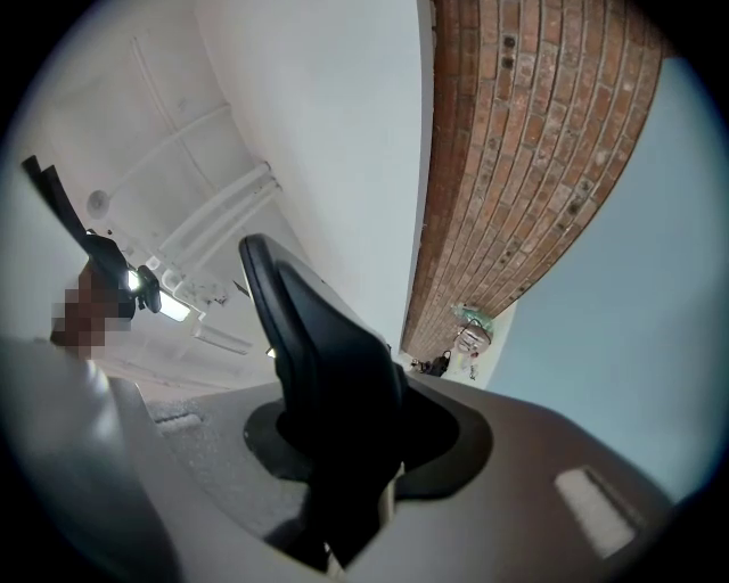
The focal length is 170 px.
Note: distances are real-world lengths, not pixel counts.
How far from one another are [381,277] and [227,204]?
1.400 meters

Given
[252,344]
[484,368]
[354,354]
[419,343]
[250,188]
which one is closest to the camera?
[354,354]

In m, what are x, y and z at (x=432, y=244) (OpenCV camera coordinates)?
(0.377, -0.248, 0.964)

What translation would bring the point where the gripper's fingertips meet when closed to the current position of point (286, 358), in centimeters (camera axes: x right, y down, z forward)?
(-2.6, -2.4, -4.4)

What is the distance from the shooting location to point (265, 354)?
2.316 metres

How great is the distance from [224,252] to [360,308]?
1.939 m

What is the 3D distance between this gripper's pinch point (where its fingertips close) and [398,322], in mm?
2006

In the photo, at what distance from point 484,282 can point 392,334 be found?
196.5 centimetres

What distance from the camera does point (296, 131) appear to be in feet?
2.319

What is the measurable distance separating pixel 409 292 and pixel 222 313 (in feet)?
6.026

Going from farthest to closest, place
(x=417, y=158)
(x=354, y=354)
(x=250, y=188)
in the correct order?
1. (x=250, y=188)
2. (x=417, y=158)
3. (x=354, y=354)

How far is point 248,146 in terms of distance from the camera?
42.30 inches

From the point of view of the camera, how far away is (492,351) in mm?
787

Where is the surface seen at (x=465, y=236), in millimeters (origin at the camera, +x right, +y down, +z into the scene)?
(482, -249, 774)

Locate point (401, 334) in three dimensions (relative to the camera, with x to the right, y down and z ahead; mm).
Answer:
(482, 689, 2411)

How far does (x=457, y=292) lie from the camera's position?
1.128 metres

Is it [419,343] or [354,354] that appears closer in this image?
[354,354]

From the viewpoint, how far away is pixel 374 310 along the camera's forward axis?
2.268 meters

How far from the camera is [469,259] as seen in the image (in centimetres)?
85.2

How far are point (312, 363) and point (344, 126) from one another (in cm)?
85.3

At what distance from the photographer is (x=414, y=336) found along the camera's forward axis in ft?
8.082

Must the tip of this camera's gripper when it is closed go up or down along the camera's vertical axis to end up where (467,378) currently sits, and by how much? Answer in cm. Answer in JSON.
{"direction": "down", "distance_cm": 50.4}

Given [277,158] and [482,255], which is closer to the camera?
[482,255]

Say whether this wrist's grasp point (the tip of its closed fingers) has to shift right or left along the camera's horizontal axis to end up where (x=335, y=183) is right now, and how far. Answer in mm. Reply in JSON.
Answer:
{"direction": "left", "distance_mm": 178}

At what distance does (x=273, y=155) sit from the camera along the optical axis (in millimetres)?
993

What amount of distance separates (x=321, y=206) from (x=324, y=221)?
0.527 feet
